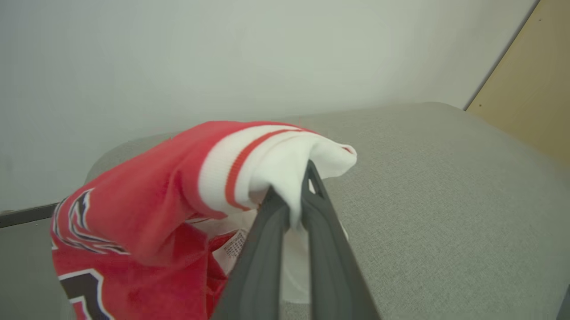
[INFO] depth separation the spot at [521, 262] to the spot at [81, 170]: 261 mm
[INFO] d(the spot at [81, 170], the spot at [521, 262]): 902 mm
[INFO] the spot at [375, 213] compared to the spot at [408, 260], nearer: The spot at [408, 260]
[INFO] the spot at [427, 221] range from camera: 318 mm
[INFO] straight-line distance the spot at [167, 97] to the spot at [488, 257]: 677 mm
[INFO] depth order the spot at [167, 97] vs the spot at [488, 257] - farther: The spot at [167, 97]
